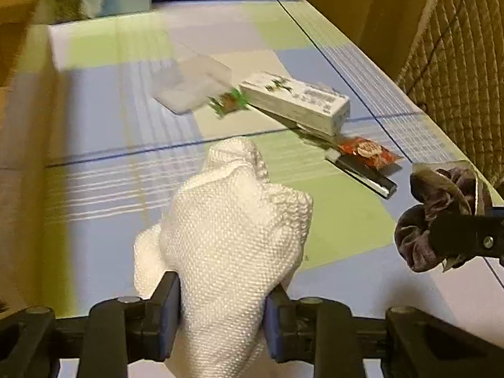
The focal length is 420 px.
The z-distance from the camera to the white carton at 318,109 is 415 mm.
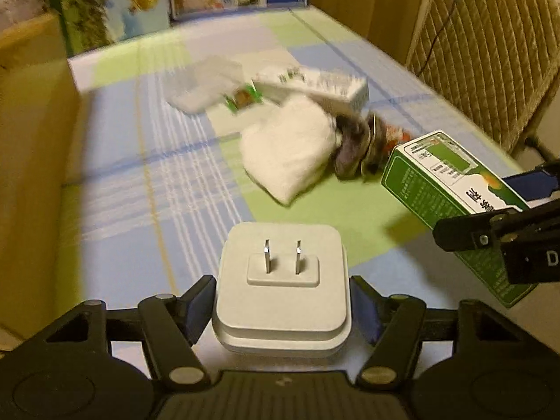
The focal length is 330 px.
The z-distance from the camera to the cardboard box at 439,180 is 168 mm.
